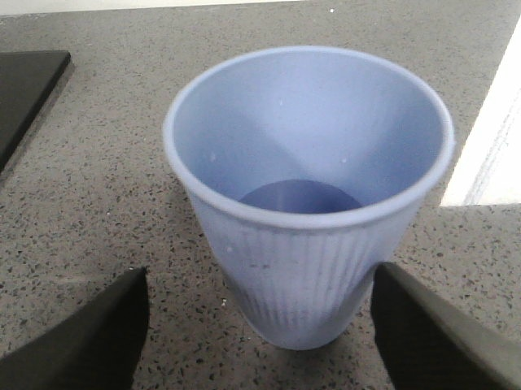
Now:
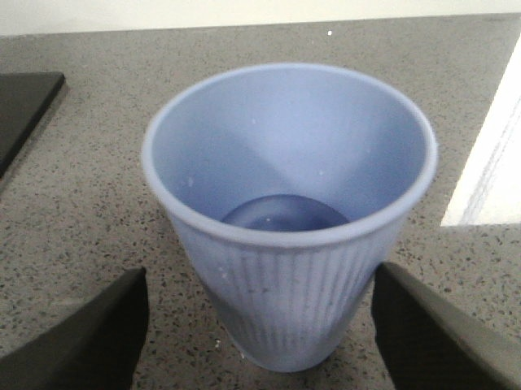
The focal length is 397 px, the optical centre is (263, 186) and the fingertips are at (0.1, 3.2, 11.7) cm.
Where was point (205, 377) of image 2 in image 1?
[213, 331]
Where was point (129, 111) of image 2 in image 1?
[134, 88]
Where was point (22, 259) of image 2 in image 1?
[37, 227]
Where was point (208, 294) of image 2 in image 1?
[214, 259]
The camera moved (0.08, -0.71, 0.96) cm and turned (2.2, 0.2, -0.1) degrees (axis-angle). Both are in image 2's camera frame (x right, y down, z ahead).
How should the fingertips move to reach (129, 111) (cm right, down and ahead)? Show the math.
Match in image 1: (134, 88)
Lens distortion: small
With the camera's turn undone = (134, 88) rotated by (-2.2, -0.2, 0.1) degrees = (134, 104)
Shift in y = 104 - 111 = -7 px, too small to triangulate
Depth ~ 31.2 cm
Right of the camera = (x - centre x) * depth / focal length = (129 - 263) * 31.2 / 397 = -10.5 cm
Down from the camera = (y - centre y) * depth / focal length = (111 - 186) * 31.2 / 397 = -5.9 cm
Offset = (right, down, depth) - fingertips = (-10.5, -5.9, 31.2) - (0.1, 3.2, 11.7) = (-10.6, -9.1, 19.5) cm
Between the fingers? no
